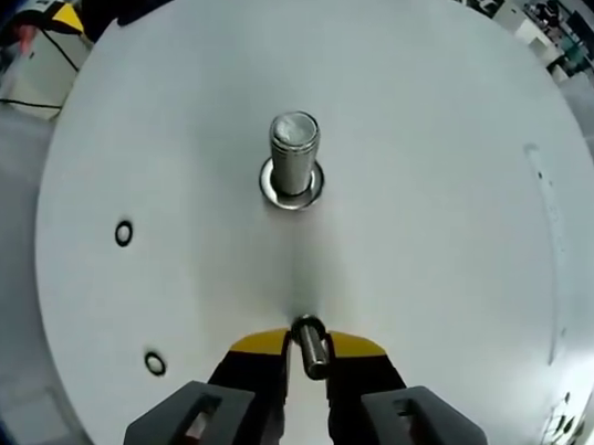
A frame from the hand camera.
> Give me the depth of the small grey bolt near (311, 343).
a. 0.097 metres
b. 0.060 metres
a
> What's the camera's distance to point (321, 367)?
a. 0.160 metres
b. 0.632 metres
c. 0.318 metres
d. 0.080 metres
d
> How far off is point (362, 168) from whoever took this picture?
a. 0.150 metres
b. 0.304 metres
a
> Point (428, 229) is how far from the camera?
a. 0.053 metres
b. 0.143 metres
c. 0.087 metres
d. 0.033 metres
b
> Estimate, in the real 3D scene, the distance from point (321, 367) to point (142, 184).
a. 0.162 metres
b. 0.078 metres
a
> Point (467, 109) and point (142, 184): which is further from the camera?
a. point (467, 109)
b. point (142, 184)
a
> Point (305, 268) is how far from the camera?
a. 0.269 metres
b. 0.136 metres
b
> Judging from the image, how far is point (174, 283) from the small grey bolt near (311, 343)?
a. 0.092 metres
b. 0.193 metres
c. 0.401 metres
a
